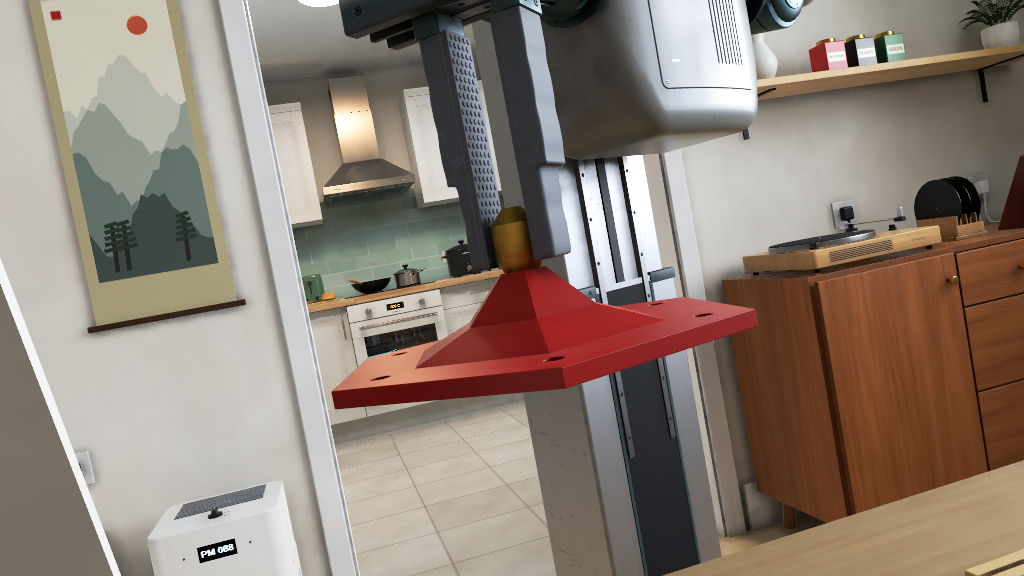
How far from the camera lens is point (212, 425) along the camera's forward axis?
193.9 cm

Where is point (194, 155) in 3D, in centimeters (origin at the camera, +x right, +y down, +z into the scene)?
(-82.7, -34.5, 191.9)

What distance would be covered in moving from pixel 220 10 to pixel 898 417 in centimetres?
208.1

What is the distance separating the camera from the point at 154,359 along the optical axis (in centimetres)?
190.4

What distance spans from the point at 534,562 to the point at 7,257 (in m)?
1.73

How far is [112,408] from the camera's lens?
1878 millimetres

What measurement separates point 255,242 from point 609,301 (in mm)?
1274

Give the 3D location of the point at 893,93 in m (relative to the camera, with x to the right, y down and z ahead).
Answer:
(1.287, -0.656, 2.484)

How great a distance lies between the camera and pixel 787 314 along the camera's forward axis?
2005 mm

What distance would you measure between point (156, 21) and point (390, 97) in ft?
11.35

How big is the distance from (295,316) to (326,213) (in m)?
3.33

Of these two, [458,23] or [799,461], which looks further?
[799,461]

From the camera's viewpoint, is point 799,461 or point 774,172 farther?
point 774,172

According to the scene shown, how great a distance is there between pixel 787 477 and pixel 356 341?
3.04 meters

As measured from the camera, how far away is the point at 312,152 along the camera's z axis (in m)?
5.15

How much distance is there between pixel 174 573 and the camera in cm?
160.7

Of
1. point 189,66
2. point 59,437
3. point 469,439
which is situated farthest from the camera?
point 469,439

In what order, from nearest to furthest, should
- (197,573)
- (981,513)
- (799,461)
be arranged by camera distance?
(981,513) → (197,573) → (799,461)

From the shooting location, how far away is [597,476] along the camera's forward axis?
0.96 metres

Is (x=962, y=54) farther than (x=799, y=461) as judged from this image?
Yes

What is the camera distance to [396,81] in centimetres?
529.8

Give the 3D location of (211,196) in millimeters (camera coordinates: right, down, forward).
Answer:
(-787, -240, 1929)

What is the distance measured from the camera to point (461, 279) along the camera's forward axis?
4.78 metres
